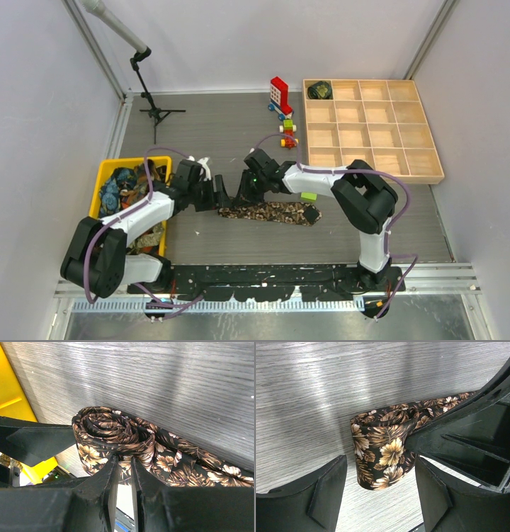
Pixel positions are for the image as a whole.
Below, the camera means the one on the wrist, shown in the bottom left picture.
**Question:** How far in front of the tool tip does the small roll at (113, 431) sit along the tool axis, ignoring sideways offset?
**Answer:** 1 cm

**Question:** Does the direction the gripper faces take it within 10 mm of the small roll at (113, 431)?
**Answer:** no

